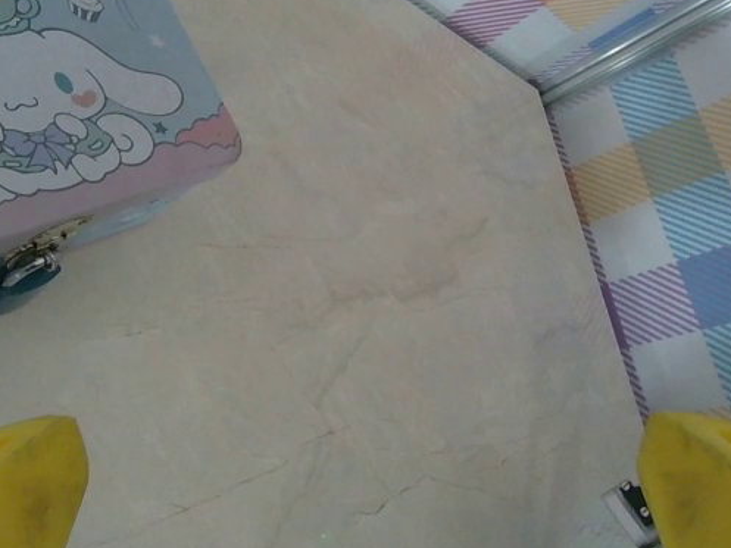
**Which way should the gripper drift, left or right, to bump into the padlock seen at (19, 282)?**
Left

**If the photo were read like a map with north at the top, which of the padlock or the lid would be further north?**
The lid

